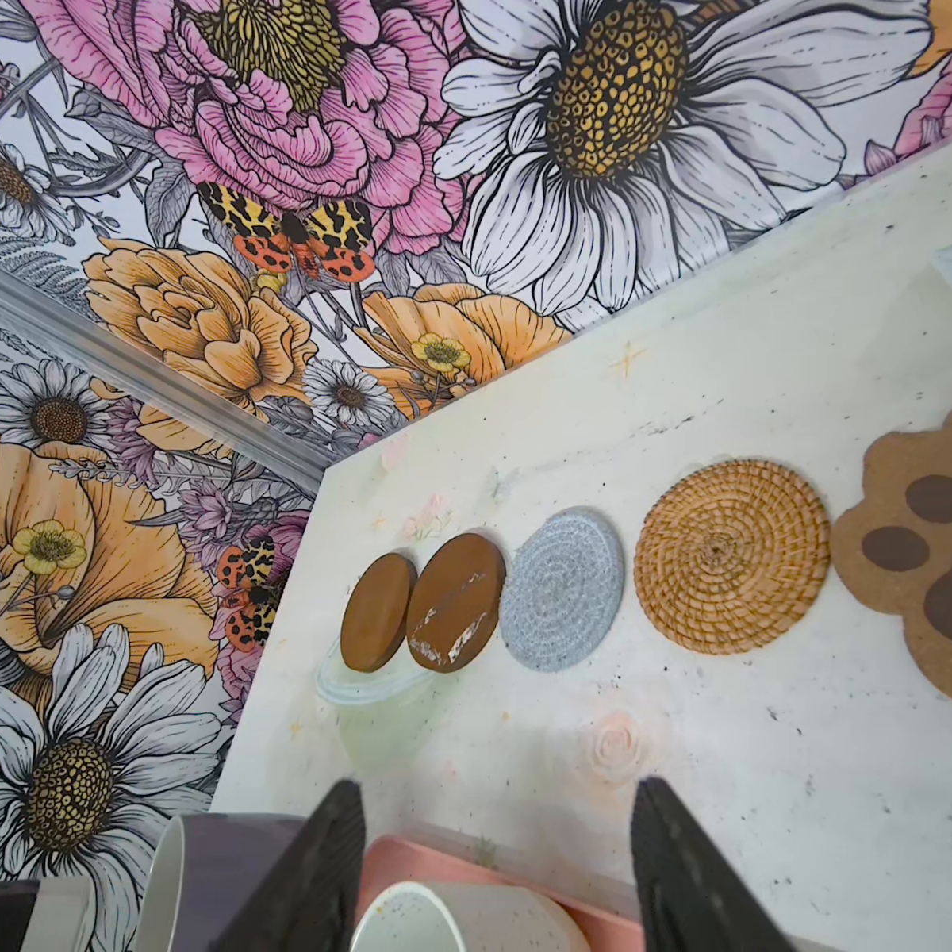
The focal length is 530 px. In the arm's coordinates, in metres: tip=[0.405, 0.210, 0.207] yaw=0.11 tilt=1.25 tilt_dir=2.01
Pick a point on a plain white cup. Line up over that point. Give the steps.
Plain white cup: pixel (424, 917)
Going straight down, the gripper lands at: (840, 875)
Error right in the image ≈ -0.152 m
Error up in the image ≈ -0.010 m
Image right, in the arm's axes = (cos(yaw), sin(yaw)) = (cos(0.11), sin(0.11)) = (0.994, 0.110)
Image up, in the arm's axes = (-sin(yaw), cos(yaw)) = (-0.110, 0.994)
Move = error right × image right + error up × image up = -0.152 × (0.994, 0.110) + (-0.010) × (-0.110, 0.994) = (-0.150, -0.027) m
Target = tip + move = (0.405, 0.210) + (-0.150, -0.027) = (0.255, 0.183) m
Length of the move = √((-0.150)² + (-0.027)²) = 0.152 m
Lined up to begin with (within 0.02 m)? 0.152 ≥ 0.02, so no
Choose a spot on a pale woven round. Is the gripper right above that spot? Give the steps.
Pale woven round: pixel (731, 560)
Going straight down, the gripper lands at: (840, 875)
Error right in the image ≈ -0.004 m
Error up in the image ≈ 0.134 m
Image right, in the arm's axes = (cos(yaw), sin(yaw)) = (cos(0.11), sin(0.11)) = (0.994, 0.110)
Image up, in the arm's axes = (-sin(yaw), cos(yaw)) = (-0.110, 0.994)
Move = error right × image right + error up × image up = -0.004 × (0.994, 0.110) + 0.134 × (-0.110, 0.994) = (-0.019, 0.133) m
Target = tip + move = (0.405, 0.210) + (-0.019, 0.133) = (0.386, 0.343) m
Length of the move = √((-0.019)² + 0.133²) = 0.134 m
Lined up (within 0.02 m)? 0.134 ≥ 0.02, so no
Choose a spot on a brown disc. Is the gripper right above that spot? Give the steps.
Brown disc: pixel (456, 600)
Going straight down, the gripper lands at: (840, 875)
Error right in the image ≈ -0.217 m
Error up in the image ≈ 0.187 m
Image right, in the arm's axes = (cos(yaw), sin(yaw)) = (cos(0.11), sin(0.11)) = (0.994, 0.110)
Image up, in the arm's axes = (-sin(yaw), cos(yaw)) = (-0.110, 0.994)
Move = error right × image right + error up × image up = -0.217 × (0.994, 0.110) + 0.187 × (-0.110, 0.994) = (-0.236, 0.162) m
Target = tip + move = (0.405, 0.210) + (-0.236, 0.162) = (0.169, 0.372) m
Length of the move = √((-0.236)² + 0.162²) = 0.286 m
Lined up (within 0.02 m)? 0.286 ≥ 0.02, so no
